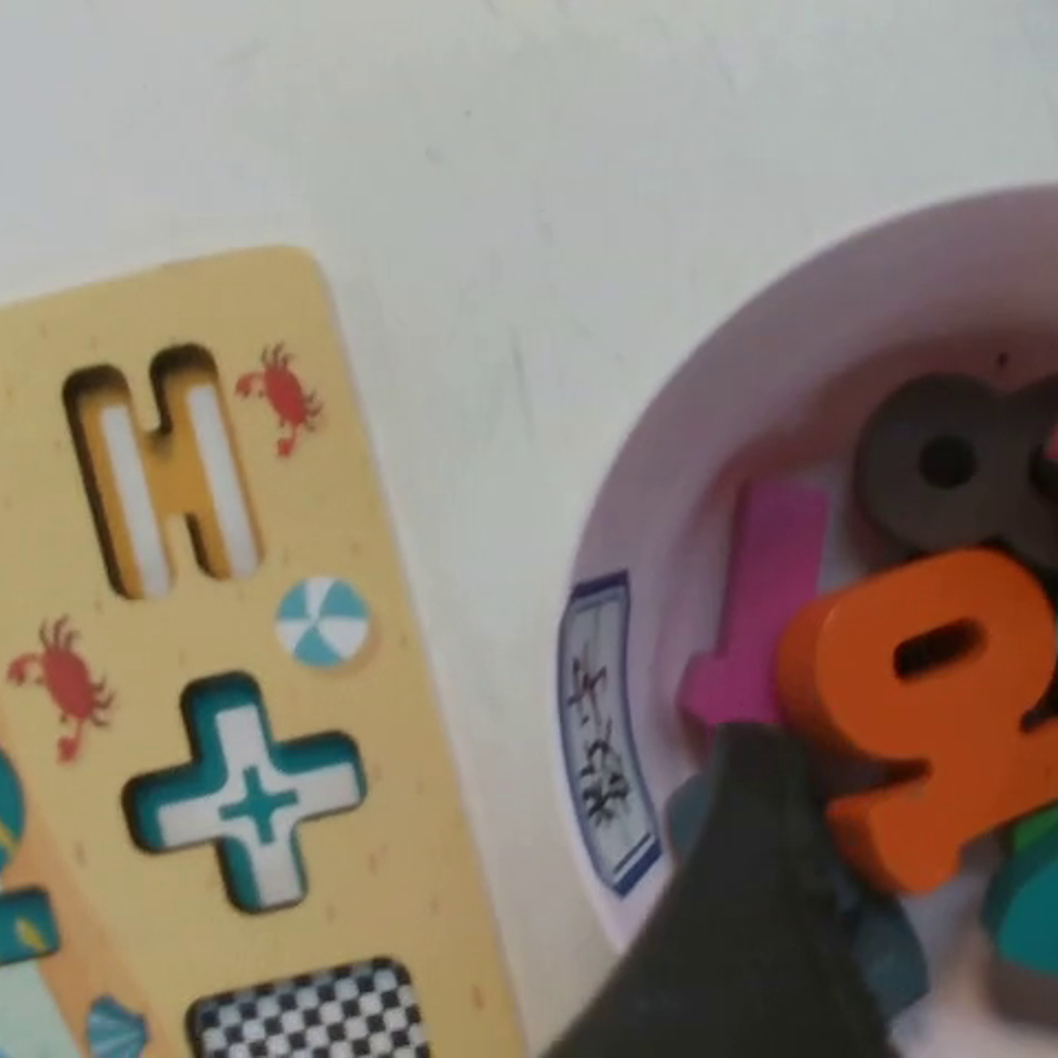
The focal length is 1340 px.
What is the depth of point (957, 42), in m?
0.189
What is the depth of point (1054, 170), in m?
0.187
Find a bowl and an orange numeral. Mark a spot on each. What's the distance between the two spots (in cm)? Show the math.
Bowl: at (660, 441), depth ≈ 15.9 cm
Orange numeral: at (948, 706), depth ≈ 17.0 cm
Gap in the image plane ≈ 4.9 cm
Depth gap = 17.0 − 15.9 = 1.1 cm
Straight-line distance = √(gap in the image plane² + depth gap²) = √(4.9² + 1.1²) = 5.0 cm
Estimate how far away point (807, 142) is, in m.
0.189
